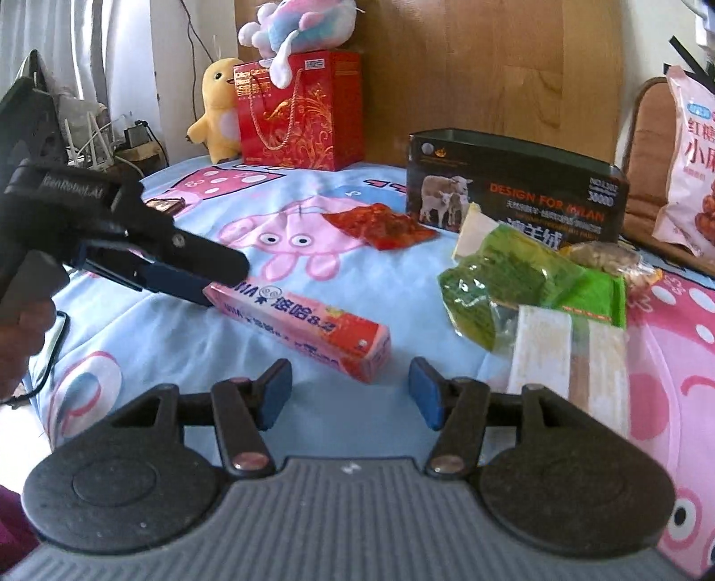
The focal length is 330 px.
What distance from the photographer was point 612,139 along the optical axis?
0.326m

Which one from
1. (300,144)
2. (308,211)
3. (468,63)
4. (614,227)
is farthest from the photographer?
(300,144)

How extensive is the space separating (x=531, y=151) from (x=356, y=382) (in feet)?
1.026

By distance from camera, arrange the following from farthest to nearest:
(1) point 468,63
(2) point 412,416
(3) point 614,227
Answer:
1. (1) point 468,63
2. (3) point 614,227
3. (2) point 412,416

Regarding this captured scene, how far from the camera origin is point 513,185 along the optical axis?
0.240 m

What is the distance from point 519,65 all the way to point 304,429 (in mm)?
500

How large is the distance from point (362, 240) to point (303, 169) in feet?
0.929

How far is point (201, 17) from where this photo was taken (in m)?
0.576

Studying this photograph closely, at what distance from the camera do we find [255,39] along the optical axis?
41.9 centimetres

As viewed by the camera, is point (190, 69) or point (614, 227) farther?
point (190, 69)

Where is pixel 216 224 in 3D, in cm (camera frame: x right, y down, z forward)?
(-14.0, -6.9, 33.4)

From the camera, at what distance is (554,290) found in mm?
175

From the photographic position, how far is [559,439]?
55 millimetres

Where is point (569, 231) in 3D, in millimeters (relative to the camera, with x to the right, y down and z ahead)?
(178, -46, 225)

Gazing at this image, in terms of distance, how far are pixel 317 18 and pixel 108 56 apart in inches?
33.03

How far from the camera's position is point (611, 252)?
182mm

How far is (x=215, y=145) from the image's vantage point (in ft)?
1.916

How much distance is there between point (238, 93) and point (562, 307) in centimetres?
57.8

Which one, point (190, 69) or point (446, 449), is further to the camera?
point (190, 69)

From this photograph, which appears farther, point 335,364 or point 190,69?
point 190,69

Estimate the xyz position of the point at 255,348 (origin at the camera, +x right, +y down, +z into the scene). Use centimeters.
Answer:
(-5.3, 3.4, 18.5)

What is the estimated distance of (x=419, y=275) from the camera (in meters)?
0.236

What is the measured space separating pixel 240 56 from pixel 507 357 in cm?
78.6
